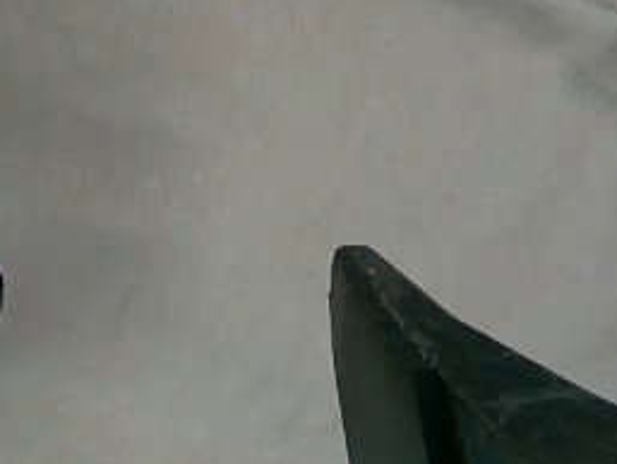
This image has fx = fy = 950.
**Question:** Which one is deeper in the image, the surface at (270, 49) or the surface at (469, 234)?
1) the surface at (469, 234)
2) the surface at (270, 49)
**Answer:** 1

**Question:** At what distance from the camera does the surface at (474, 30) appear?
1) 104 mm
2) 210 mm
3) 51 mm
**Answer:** 2

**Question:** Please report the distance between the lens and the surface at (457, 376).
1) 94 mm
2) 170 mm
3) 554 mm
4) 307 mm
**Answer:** 1

